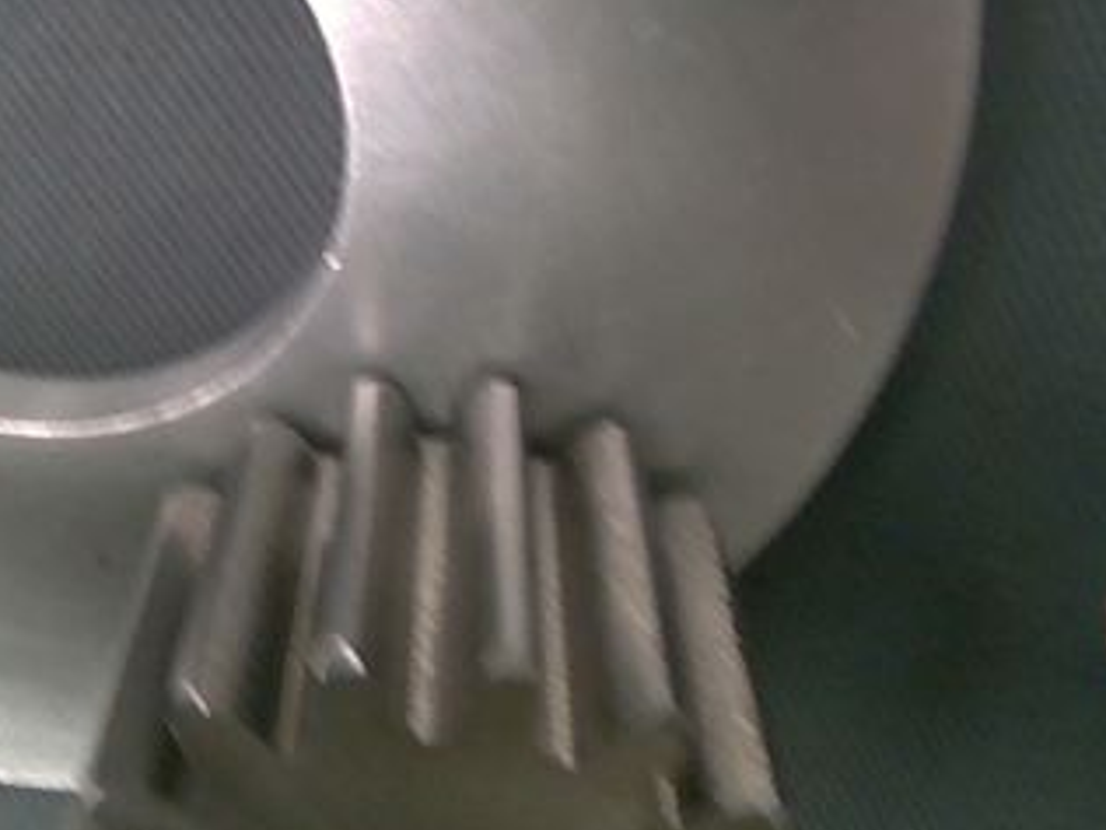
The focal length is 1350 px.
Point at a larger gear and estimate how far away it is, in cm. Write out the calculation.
Location: (439, 786)
Opposite edges: (103, 728), (761, 728)
Apparent span = 761 - 103 = 658 px
Actual span: about 4.4 cm
Distance from the camera = focal length * actual span / apparent span = 1350 * 4.4 / 658 = 9.0 cm
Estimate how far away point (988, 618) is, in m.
0.125
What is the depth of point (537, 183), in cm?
9.9
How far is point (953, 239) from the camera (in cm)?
10.7
